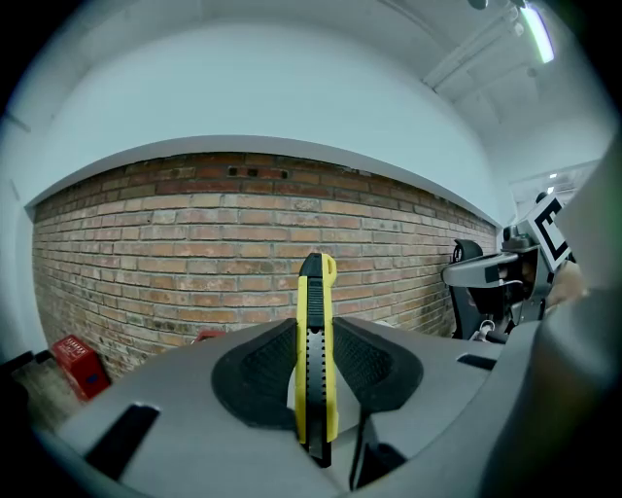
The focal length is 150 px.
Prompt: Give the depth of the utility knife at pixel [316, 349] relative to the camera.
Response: ~9.5 cm

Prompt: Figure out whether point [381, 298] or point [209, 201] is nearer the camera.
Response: Point [209, 201]

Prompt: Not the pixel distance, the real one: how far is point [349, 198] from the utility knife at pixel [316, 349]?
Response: ~58.2 cm

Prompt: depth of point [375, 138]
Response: ~45.4 cm

